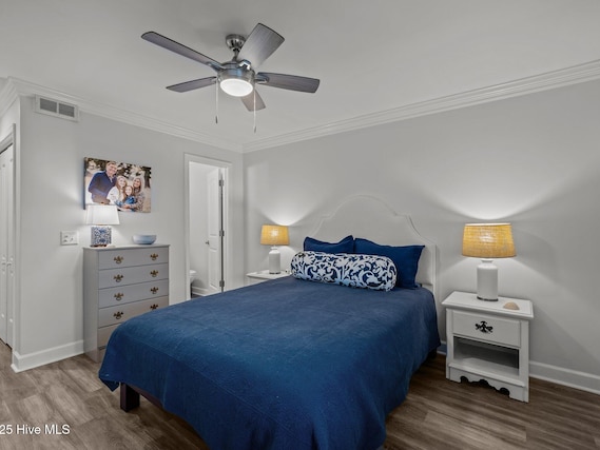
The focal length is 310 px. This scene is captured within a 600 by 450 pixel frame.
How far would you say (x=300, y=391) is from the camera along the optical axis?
119 cm

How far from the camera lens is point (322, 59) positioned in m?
2.29

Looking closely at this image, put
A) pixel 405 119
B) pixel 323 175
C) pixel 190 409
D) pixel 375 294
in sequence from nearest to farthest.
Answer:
1. pixel 190 409
2. pixel 375 294
3. pixel 405 119
4. pixel 323 175

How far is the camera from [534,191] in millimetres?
2497

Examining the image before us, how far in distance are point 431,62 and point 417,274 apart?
1867 mm

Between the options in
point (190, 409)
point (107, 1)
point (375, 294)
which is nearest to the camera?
point (190, 409)

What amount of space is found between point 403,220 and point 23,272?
3516 mm

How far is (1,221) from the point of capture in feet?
11.3

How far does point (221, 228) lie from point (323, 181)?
188cm

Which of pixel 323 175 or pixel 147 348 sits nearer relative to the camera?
pixel 147 348

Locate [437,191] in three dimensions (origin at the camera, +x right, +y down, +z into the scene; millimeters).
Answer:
(1347, -331, 3005)

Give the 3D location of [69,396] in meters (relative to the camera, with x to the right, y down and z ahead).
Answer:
(-1.67, 1.24, 2.32)

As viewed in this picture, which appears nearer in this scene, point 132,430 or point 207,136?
point 132,430

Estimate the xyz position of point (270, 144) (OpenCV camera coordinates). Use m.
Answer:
(-0.41, -1.12, 4.39)

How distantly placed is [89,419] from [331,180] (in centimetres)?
303

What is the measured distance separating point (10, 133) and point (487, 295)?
4.44m

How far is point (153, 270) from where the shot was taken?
335 cm

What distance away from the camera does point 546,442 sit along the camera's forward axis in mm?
1732

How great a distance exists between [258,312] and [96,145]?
8.46ft

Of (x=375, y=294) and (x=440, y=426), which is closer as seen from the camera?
(x=440, y=426)

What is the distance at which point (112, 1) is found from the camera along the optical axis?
1737mm

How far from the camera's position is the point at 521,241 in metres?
2.55

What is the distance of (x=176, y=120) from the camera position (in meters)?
3.74
